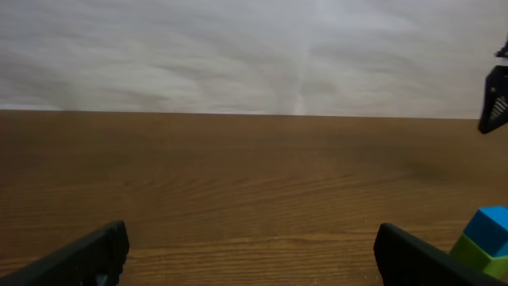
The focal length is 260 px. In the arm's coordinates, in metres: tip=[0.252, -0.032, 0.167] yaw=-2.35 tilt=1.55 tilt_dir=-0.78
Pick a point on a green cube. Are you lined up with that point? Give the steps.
Green cube: pixel (475, 256)
Spot straight below the gripper: below the image
Offset right in the image ≈ 0.199 m
Offset up in the image ≈ 0.093 m
Image right, in the arm's axes = (cos(yaw), sin(yaw)) = (cos(-2.35), sin(-2.35)) = (-0.703, -0.711)
Image up, in the arm's axes = (-sin(yaw), cos(yaw)) = (0.711, -0.703)
Move = offset right × image right + offset up × image up = 0.199 × (-0.703, -0.711) + 0.093 × (0.711, -0.703) = (-0.074, -0.207) m
Goal = tip + move = (0.252, -0.032) + (-0.074, -0.207) = (0.178, -0.239) m
Length of the move = √((-0.074)² + (-0.207)²) = 0.220 m
Lined up (within 0.02 m)? 0.220 ≥ 0.02, so no
